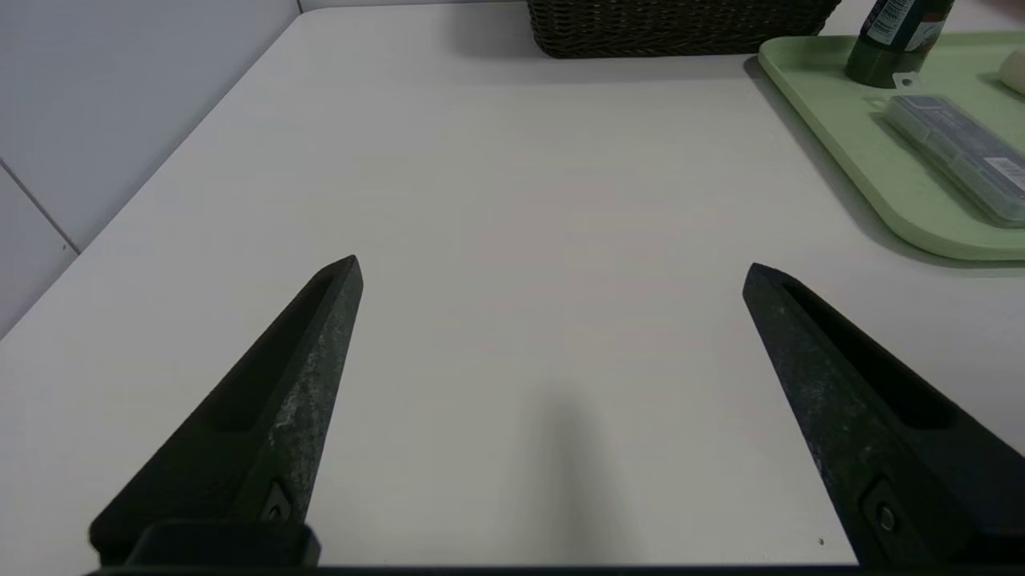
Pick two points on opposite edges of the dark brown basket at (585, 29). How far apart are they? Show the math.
Actual size: about 23.2 cm
Edges: (532, 28), (821, 28)
Size in pixels = 821 - 532 = 289 px
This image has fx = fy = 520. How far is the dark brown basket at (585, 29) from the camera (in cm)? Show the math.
Distance = focal length * actual size / size in pixels = 520 * 23.2 / 289 = 41.7 cm
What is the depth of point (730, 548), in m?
0.167
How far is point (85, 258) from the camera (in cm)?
28.2
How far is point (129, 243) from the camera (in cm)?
28.9
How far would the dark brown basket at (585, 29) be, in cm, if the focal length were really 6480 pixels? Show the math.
Distance = focal length * actual size / size in pixels = 6480 * 23.2 / 289 = 520.2 cm
